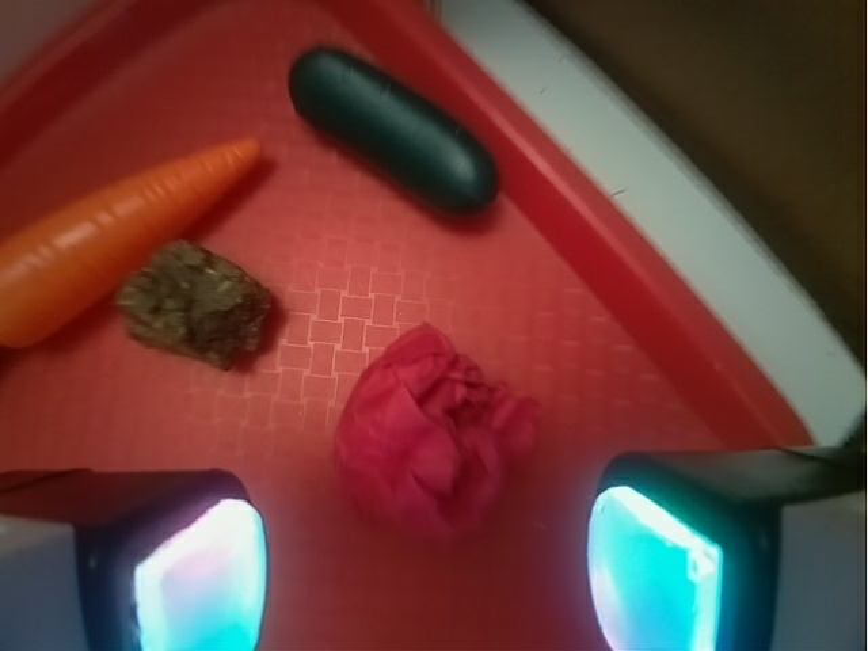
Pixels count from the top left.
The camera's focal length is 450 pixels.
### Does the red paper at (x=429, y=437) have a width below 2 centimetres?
Nope.

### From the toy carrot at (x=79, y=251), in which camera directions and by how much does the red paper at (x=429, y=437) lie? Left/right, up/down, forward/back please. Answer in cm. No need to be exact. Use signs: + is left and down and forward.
[-10, +4, -3]

